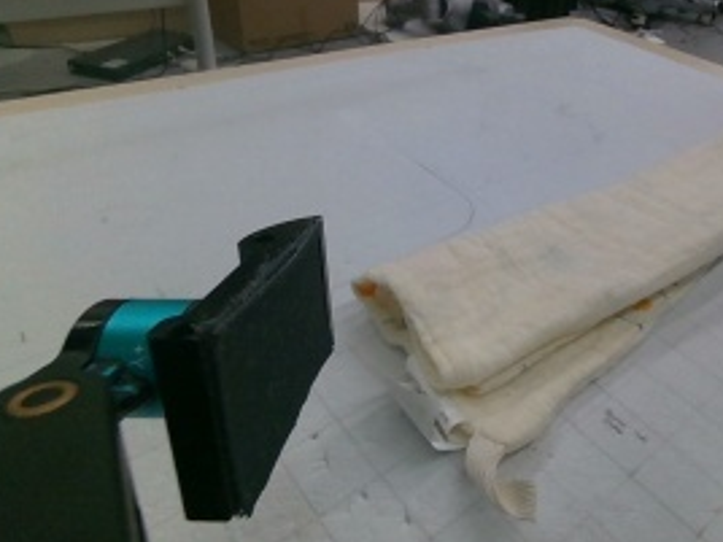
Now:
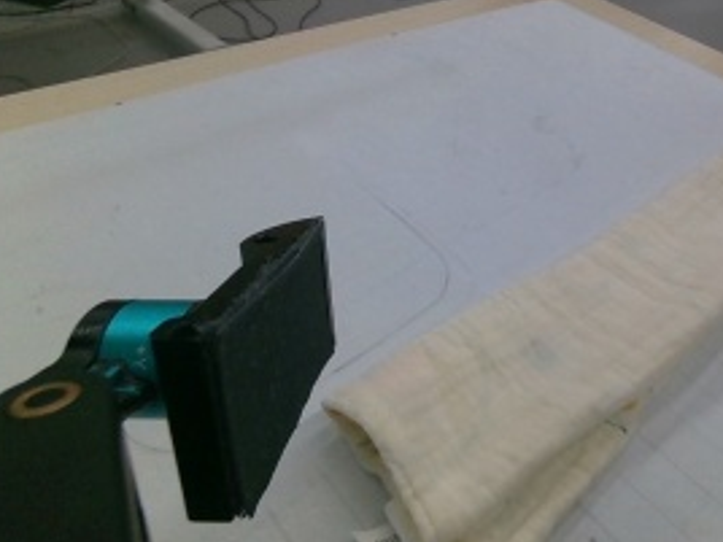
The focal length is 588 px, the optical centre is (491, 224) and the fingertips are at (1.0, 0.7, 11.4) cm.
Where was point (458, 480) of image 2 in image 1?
[476, 341]
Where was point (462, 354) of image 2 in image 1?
[483, 252]
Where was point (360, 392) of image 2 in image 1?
[389, 266]
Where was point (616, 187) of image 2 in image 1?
[635, 155]
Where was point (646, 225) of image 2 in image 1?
[661, 173]
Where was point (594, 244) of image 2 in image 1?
[611, 185]
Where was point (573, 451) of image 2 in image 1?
[589, 339]
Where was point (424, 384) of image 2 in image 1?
[448, 269]
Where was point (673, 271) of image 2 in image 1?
[687, 203]
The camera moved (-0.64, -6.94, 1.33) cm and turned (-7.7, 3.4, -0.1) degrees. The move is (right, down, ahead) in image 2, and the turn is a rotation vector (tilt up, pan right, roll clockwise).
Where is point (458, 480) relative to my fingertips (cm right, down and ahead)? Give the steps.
In image 1: (476, 341)
Lens distortion: small
Without the rotation = (476, 341) rotated by (7.7, -3.4, 0.1) degrees = (441, 261)
Parallax in y = 261 − 480 = -219 px
Pixels from centre = 261 − 224 = 37 px
Depth = (focal length × move down − pixels from centre × move ahead) ÷ parallax = (588 × (-6.94) − 37 × 1.33) ÷ (-219) = (-4080.72 − 49.21) ÷ (-219) = -4129.93 ÷ (-219) = 18.9 cm
Right of the camera = (x − centre x) × depth ÷ focal length = (458 − 491) × 18.9 ÷ 588 = -1.1 cm
Down from the camera = (y − centre y) × depth ÷ focal length = (480 − 224) × 18.9 ÷ 588 = 8.2 cm
Offset = (right, down, depth) − fingertips = (-1.1, 8.2, 18.9) − (1.0, 0.7, 11.4) = (-2.1, 7.5, 7.5) cm
Between the fingers? no
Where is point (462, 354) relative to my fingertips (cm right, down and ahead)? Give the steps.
In image 1: (483, 252)
Lens distortion: small
Without the rotation = (483, 252) rotated by (7.7, -3.4, 0.1) degrees = (448, 173)
Parallax in y = 173 − 354 = -181 px
Pixels from centre = 173 − 224 = -51 px
Depth = (focal length × move down − pixels from centre × move ahead) ÷ parallax = (588 × (-6.94) − (-51) × 1.33) ÷ (-181) = (-4080.72 − (-67.83)) ÷ (-181) = -4012.89 ÷ (-181) = 22.2 cm
Right of the camera = (x − centre x) × depth ÷ focal length = (462 − 491) × 22.2 ÷ 588 = -1.1 cm
Down from the camera = (y − centre y) × depth ÷ focal length = (354 − 224) × 22.2 ÷ 588 = 4.9 cm
Offset = (right, down, depth) − fingertips = (-1.1, 4.9, 22.2) − (1.0, 0.7, 11.4) = (-2.1, 4.2, 10.8) cm
Between the fingers? no
